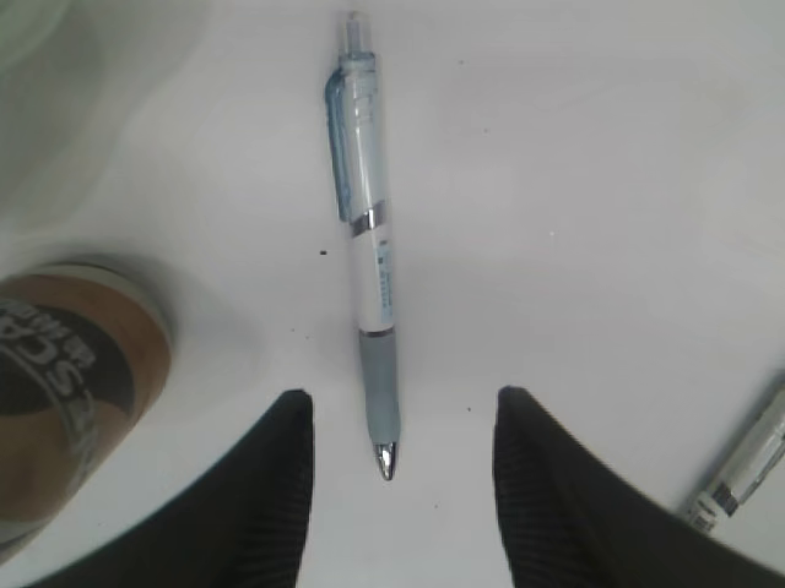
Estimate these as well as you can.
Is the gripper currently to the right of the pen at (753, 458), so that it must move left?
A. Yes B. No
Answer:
B
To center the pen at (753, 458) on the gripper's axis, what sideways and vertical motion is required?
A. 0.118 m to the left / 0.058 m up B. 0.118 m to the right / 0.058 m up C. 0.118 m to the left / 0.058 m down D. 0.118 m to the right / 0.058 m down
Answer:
D
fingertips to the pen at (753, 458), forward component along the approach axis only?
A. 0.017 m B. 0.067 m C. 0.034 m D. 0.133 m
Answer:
B
